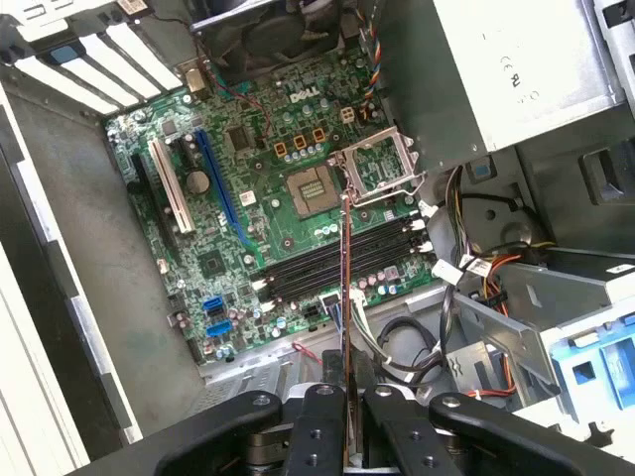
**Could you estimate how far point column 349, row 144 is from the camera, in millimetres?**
355 millimetres.

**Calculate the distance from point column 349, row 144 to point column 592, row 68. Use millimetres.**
187 millimetres.

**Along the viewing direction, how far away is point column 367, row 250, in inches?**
14 inches.

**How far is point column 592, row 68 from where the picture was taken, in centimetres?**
22 centimetres.

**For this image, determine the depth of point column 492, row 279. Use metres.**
0.35 metres.

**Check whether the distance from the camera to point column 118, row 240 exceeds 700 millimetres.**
No.

